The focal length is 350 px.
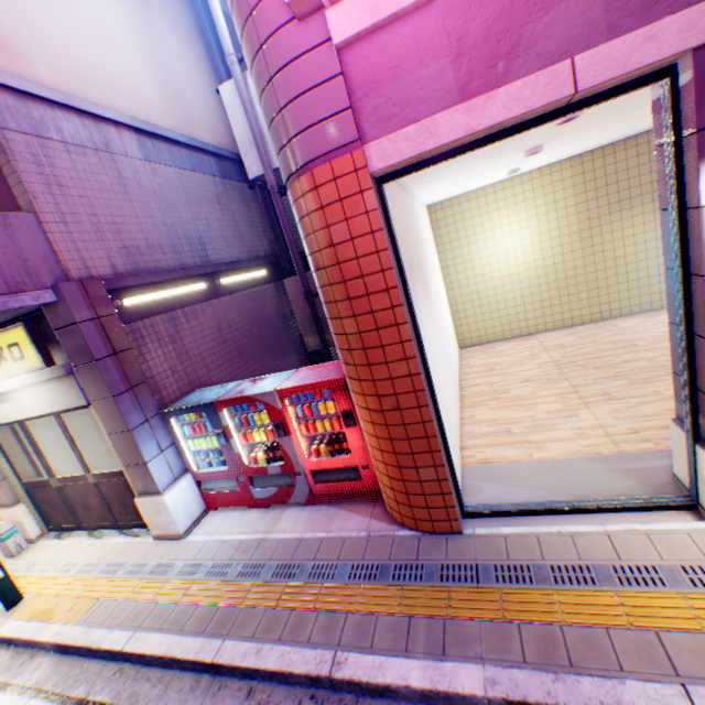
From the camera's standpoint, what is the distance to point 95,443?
29.0ft

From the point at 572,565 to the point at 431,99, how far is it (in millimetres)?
4675

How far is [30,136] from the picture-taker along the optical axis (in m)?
5.07

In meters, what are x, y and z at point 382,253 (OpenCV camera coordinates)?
(0.31, -0.99, 3.55)

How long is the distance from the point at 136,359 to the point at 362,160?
481cm

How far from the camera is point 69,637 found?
15.1ft

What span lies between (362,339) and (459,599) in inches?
112

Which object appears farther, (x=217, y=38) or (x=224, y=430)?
(x=217, y=38)

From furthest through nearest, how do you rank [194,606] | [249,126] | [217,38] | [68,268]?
[217,38] → [249,126] → [68,268] → [194,606]

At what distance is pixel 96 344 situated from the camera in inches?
206

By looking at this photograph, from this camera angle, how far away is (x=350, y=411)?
16.3 ft

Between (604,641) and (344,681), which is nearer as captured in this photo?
(604,641)

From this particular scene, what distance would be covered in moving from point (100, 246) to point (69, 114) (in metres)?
2.16

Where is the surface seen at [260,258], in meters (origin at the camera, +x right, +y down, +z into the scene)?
(-2.62, -2.68, 10.04)

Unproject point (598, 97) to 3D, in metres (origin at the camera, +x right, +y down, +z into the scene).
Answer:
(2.06, -2.13, 2.95)

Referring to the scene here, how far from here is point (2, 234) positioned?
15.0 feet

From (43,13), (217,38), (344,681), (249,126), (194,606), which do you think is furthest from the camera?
(217,38)

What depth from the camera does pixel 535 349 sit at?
9.31m

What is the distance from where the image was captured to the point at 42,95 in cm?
525

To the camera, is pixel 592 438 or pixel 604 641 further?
pixel 592 438

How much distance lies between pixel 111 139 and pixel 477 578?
8.78 m

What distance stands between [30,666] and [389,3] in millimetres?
8420

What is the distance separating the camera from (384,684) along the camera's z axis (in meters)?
3.09
